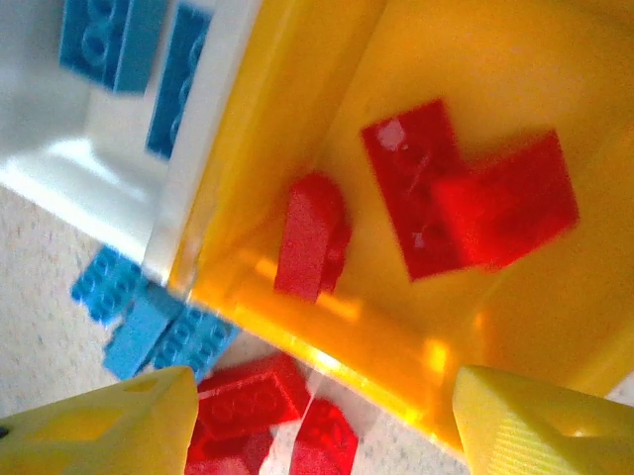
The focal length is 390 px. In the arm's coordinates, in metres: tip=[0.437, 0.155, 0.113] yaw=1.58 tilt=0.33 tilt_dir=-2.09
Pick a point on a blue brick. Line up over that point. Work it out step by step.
Blue brick: at (109, 42)
Where the gripper would land: (381, 256)
Offset right in the picture ≈ -0.113 m
Offset up in the picture ≈ 0.095 m
Picture right, in the arm's axes = (cos(yaw), sin(yaw)) = (cos(1.58), sin(1.58)) = (-0.009, 1.000)
Picture up, in the arm's axes = (-sin(yaw), cos(yaw)) = (-1.000, -0.009)
Move = offset right × picture right + offset up × picture up = -0.113 × (-0.009, 1.000) + 0.095 × (-1.000, -0.009) = (-0.094, -0.114) m
New position = tip + move = (0.437, 0.155) + (-0.094, -0.114) = (0.343, 0.041) m
Length of the move = √((-0.094)² + (-0.114)²) = 0.148 m
Lined up before moving (within 0.02 m)? 0.148 ≥ 0.02, so no
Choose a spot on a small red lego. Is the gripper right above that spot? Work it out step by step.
Small red lego: at (327, 440)
Where the gripper would land: (381, 256)
Offset right in the picture ≈ -0.023 m
Offset up in the picture ≈ -0.099 m
Picture right, in the arm's axes = (cos(yaw), sin(yaw)) = (cos(1.58), sin(1.58)) = (-0.009, 1.000)
Picture up, in the arm's axes = (-sin(yaw), cos(yaw)) = (-1.000, -0.009)
Move = offset right × picture right + offset up × picture up = -0.023 × (-0.009, 1.000) + (-0.099) × (-1.000, -0.009) = (0.099, -0.022) m
New position = tip + move = (0.437, 0.155) + (0.099, -0.022) = (0.536, 0.133) m
Length of the move = √(0.099² + (-0.022)²) = 0.101 m
Lined up (within 0.02 m)? 0.101 ≥ 0.02, so no
